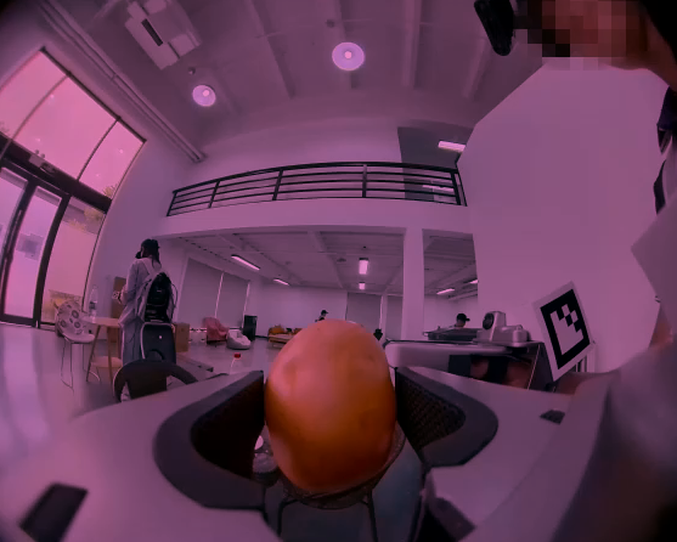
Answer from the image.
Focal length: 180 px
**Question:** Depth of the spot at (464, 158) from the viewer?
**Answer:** 2.21 m

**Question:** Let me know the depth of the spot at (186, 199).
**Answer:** 3.12 m

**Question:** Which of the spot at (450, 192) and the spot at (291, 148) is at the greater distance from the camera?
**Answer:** the spot at (291, 148)

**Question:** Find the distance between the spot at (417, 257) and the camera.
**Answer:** 2.17 m

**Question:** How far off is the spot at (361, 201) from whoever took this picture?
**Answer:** 2.41 m

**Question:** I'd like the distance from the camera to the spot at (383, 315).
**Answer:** 6.59 m

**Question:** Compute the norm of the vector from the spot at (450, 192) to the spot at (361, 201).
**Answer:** 1.51 m

